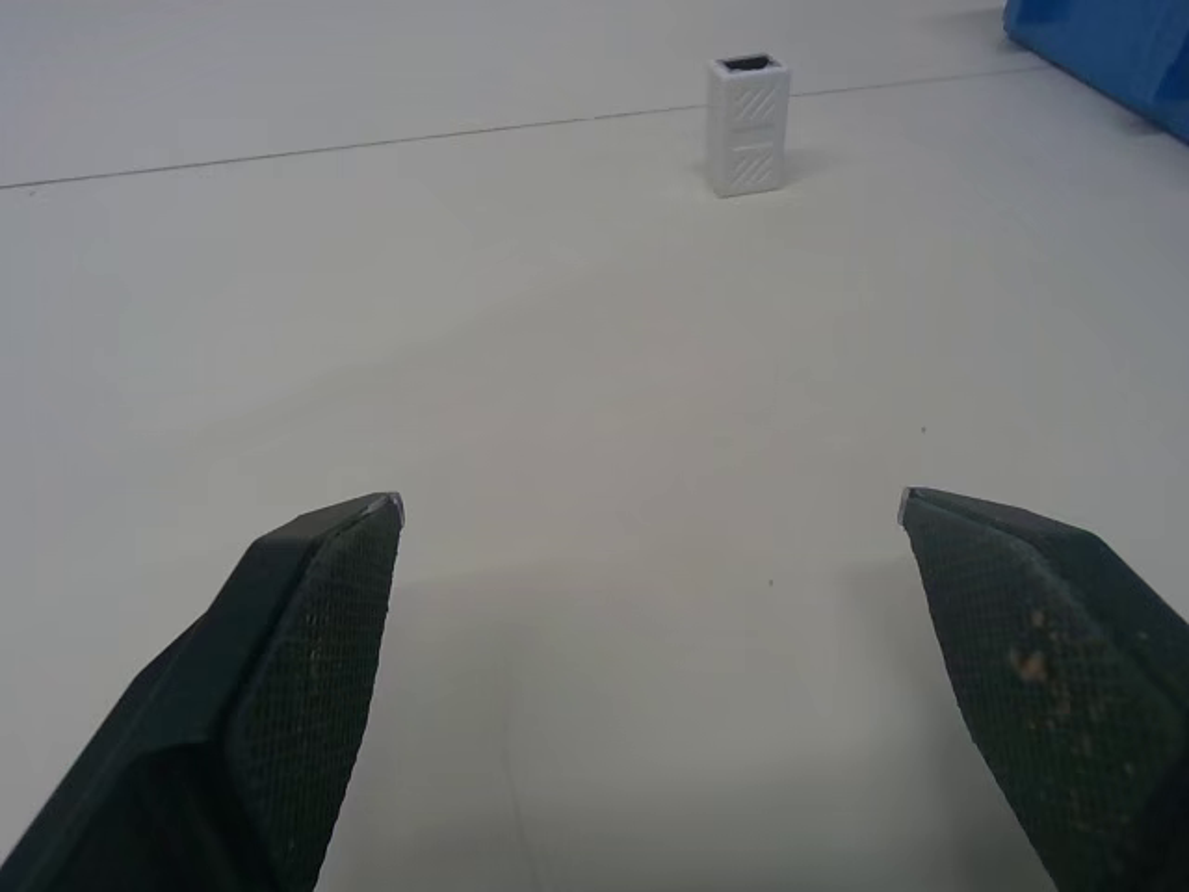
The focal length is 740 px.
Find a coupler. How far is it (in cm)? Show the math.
Position in the image: (747, 125)
Edges: (706, 125), (786, 125)
Apparent span = 786 − 706 = 80 px
True span ≈ 2.4 cm
Distance = focal length × true span ÷ apparent span = 740 × 2.4 ÷ 80 = 22.2 cm
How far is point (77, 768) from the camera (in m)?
0.057
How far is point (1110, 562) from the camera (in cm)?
7.0
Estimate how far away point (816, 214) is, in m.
0.215
